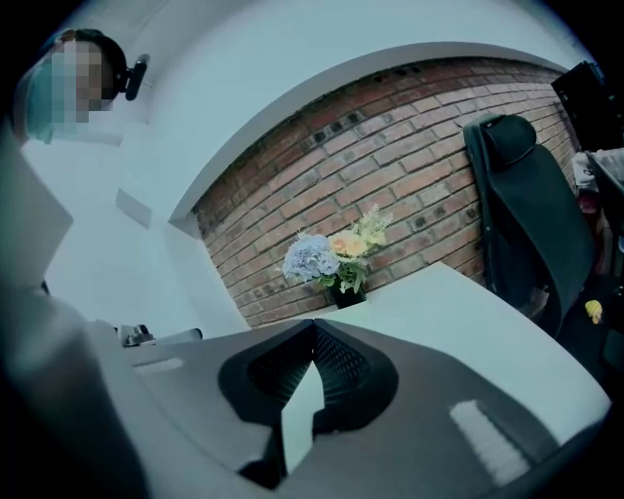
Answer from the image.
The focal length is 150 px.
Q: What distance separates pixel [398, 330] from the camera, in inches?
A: Roughly 10.5 inches.
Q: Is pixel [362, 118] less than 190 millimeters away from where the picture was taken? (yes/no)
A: No.
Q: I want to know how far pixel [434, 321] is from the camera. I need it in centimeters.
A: It's about 22.2 centimeters away.
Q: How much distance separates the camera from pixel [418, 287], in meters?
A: Close to 0.354 meters.
